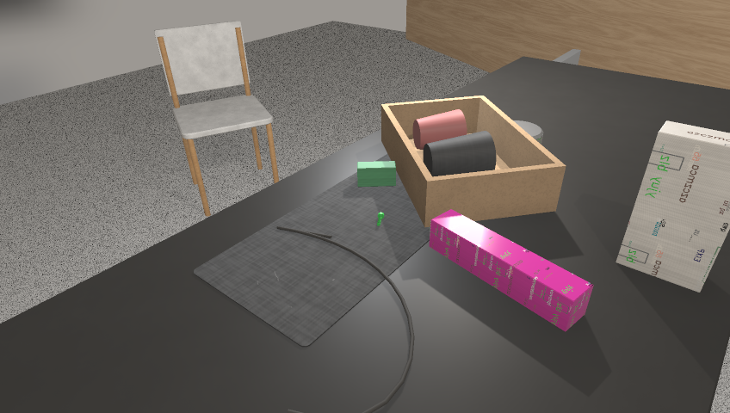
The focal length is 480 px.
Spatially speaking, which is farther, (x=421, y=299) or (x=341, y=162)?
(x=341, y=162)

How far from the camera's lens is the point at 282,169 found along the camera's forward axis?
9.434ft

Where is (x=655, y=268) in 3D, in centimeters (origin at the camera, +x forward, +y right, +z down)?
(57.4, 34.9, 7.4)

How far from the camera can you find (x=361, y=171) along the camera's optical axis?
762 mm

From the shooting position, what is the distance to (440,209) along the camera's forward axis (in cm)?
66.5

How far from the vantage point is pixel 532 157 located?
2.405 ft

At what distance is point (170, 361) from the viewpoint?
1.603 ft

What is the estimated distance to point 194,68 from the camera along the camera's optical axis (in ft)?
8.07

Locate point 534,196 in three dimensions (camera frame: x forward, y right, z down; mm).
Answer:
(682, 242, -14)

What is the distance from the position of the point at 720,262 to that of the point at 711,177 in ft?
0.55

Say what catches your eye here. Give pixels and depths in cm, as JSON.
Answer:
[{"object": "cup", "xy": [439, 127], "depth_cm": 82.4}, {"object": "box", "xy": [511, 268], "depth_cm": 53.6}]

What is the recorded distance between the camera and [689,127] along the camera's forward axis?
51.5 cm

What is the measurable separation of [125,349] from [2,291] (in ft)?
6.50

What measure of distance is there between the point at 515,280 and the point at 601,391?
0.455 feet

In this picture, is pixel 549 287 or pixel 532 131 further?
pixel 532 131

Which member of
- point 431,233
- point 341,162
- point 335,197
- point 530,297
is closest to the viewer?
point 530,297

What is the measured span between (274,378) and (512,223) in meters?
0.40

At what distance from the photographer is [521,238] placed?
65.2 cm
